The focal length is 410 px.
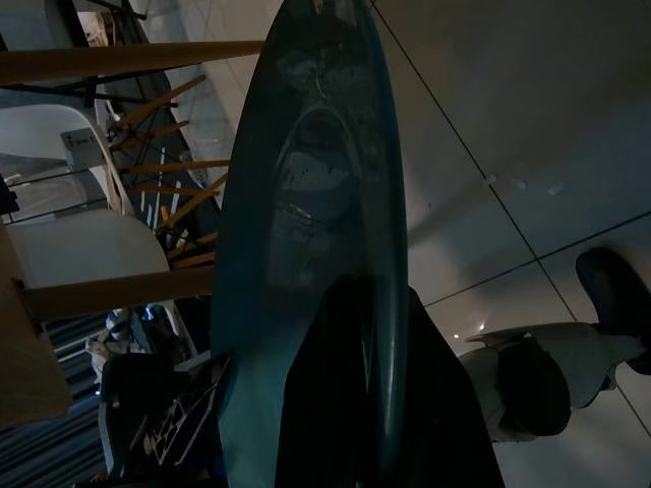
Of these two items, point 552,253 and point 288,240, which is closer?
point 288,240

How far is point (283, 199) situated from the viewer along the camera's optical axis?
0.582ft

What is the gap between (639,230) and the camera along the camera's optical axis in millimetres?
546

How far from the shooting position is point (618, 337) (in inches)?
21.71

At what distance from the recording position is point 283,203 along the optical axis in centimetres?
17.8

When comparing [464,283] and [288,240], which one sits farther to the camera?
[464,283]

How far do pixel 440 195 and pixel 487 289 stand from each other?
196mm

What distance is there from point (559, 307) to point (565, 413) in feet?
1.16

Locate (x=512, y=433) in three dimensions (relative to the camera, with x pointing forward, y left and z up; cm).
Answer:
(36.9, -16.9, -18.0)

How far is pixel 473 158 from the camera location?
0.71 m

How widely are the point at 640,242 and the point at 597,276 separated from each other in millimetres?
72

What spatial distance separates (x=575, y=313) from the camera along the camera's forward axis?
0.64m

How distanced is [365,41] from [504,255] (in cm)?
70.9

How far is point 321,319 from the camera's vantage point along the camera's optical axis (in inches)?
3.16

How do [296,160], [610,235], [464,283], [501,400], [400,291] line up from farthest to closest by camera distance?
[464,283] → [610,235] → [501,400] → [296,160] → [400,291]

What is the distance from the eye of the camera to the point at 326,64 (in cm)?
12.6

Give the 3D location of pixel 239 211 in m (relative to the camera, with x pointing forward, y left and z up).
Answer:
(0.213, 0.045, 0.012)

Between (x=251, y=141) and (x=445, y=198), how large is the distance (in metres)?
0.64

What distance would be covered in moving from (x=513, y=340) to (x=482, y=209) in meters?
0.36

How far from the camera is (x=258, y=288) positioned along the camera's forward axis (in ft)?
0.65

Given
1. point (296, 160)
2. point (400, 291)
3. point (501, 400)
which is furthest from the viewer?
point (501, 400)

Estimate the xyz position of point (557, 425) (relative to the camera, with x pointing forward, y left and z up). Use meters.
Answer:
(0.350, -0.200, -0.164)

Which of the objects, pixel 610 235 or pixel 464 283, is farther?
pixel 464 283
